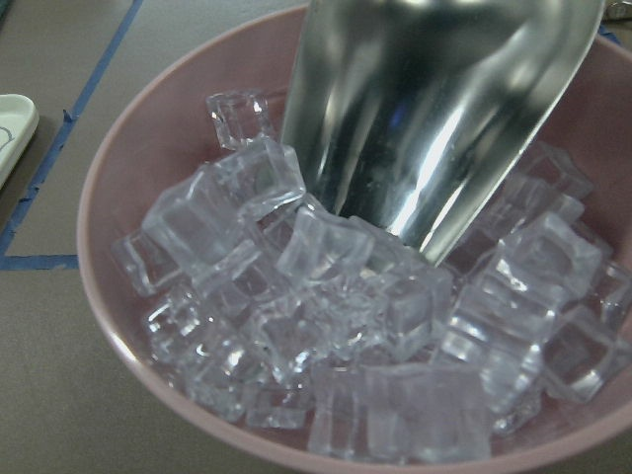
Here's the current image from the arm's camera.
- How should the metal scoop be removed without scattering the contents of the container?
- Lift it slowly and keep it level
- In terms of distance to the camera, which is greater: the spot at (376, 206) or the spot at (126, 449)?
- The spot at (126, 449)
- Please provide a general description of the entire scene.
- A pink, rounded container holds many clear, ice-like cubes, with a shiny metal scoop resting among them. The container stands on a grayish-brown surface marked with blue tape. Part of a white object is visible at the left edge.
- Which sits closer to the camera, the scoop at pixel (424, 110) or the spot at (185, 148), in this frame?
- The scoop at pixel (424, 110)
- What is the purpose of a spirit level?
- A spirit level indicates whether a surface is horizontal or vertical.
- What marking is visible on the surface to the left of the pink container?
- Strips of blue tape
